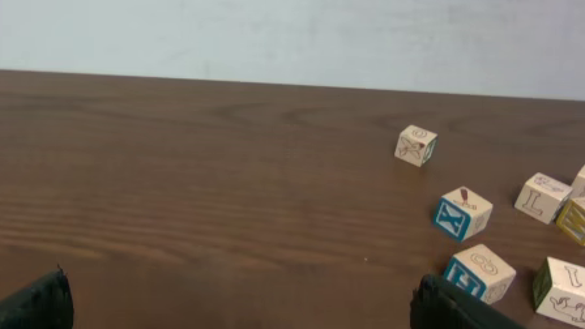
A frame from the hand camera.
Would nudging the white block @ (543, 196) leftward in the camera's view give it more room from the blue-framed block @ (453, 218)?
no
Suppose a hand passes sideways just in front of the lens, blocking the white block @ (543, 196) earlier than the blue-framed block @ (453, 218). From which side, left or right, did it enter?
right
